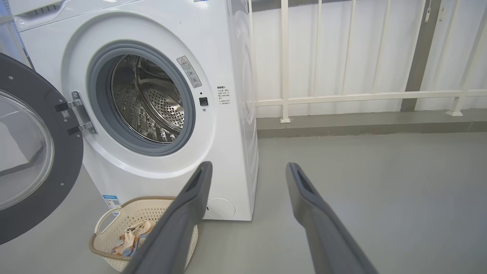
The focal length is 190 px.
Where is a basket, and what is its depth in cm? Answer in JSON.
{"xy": [146, 207], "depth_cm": 66.9}
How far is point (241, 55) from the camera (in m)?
0.54
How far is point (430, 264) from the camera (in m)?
0.46
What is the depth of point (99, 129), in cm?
59.2
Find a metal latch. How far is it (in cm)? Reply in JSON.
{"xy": [77, 104], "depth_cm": 53.8}
